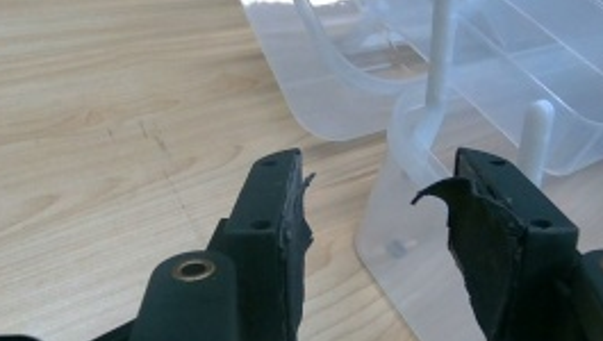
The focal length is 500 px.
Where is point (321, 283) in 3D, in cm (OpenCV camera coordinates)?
(1.2, 6.6, 28.5)

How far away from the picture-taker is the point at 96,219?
29.2 centimetres

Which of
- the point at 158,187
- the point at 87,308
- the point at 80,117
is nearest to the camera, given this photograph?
the point at 87,308

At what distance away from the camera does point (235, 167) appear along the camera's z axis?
0.336 meters

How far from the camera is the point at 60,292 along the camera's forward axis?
25.9cm

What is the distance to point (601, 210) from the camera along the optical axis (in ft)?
1.202

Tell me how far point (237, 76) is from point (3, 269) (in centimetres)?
21.5

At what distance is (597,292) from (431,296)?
0.771 feet

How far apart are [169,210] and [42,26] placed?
0.208 meters

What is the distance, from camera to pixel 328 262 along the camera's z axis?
0.295 m

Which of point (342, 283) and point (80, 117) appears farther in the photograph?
point (80, 117)

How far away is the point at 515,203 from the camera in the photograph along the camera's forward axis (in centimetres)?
8.4

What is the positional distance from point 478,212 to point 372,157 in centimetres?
27.5

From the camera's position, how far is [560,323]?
0.077 m

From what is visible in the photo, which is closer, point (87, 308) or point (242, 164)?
point (87, 308)

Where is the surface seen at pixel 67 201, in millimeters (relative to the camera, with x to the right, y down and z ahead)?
(-135, 18, 298)

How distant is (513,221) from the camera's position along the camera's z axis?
0.081m

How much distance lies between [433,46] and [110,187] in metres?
0.207

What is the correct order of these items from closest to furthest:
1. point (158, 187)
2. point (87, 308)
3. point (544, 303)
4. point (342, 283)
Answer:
point (544, 303), point (87, 308), point (342, 283), point (158, 187)

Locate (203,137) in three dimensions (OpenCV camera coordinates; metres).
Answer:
(-0.067, -0.022, 0.352)

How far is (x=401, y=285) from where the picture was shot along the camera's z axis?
0.953 ft

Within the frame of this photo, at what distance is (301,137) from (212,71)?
0.313ft

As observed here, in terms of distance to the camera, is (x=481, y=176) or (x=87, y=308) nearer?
(x=481, y=176)
